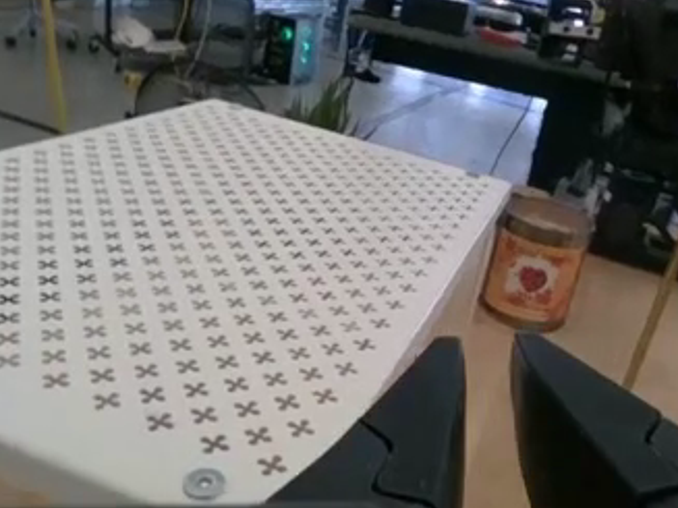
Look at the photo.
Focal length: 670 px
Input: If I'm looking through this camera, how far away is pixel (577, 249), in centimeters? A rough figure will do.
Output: Around 50 cm.
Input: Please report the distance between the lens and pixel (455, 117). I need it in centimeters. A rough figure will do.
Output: Around 379 cm.
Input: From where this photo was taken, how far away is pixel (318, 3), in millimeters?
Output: Depth: 4542 mm.
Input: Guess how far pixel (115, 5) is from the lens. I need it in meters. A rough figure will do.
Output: The camera is 4.61 m from pixel (115, 5).
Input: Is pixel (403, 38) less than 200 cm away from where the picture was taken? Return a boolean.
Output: True
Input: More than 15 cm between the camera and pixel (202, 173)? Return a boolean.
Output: True
